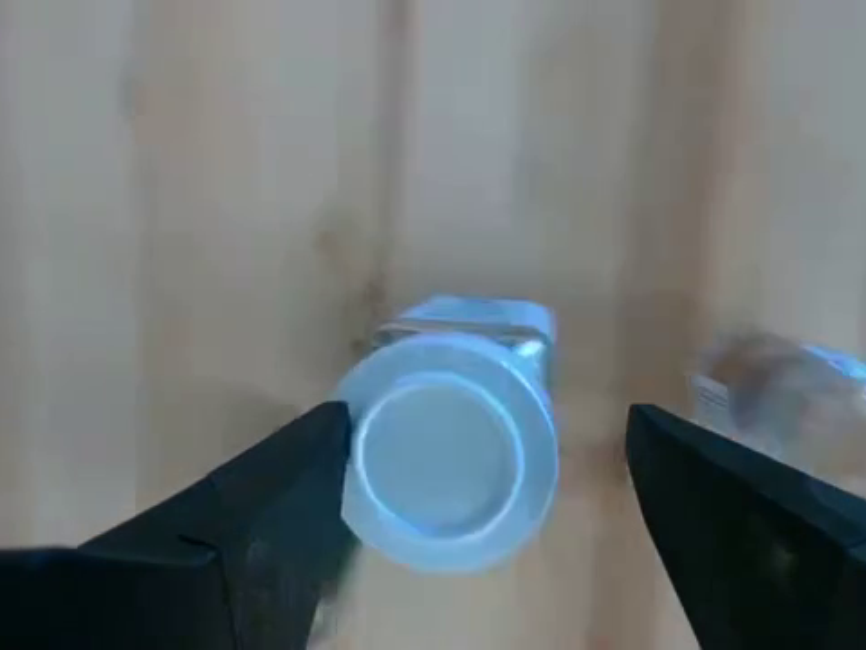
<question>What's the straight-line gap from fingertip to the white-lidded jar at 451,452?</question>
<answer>12 millimetres.</answer>
